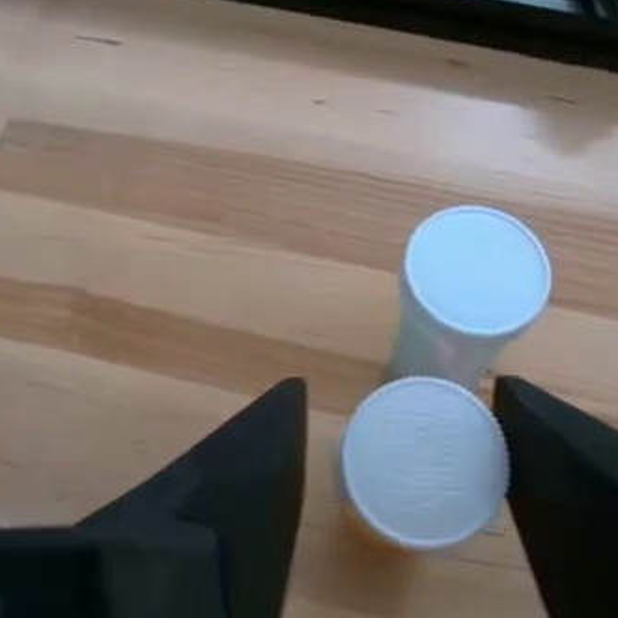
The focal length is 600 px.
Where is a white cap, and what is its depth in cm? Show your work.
Location: (424, 463)
Endpoints: (423, 378), (423, 547)
Size in pixels = 547 − 378 = 169 px
Real size ≈ 2.5 cm
Distance from the camera = focal length × real size / size in pixels = 600 × 2.5 / 169 = 8.9 cm
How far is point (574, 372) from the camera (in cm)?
16.0
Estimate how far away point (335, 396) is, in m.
0.15
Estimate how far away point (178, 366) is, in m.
0.16
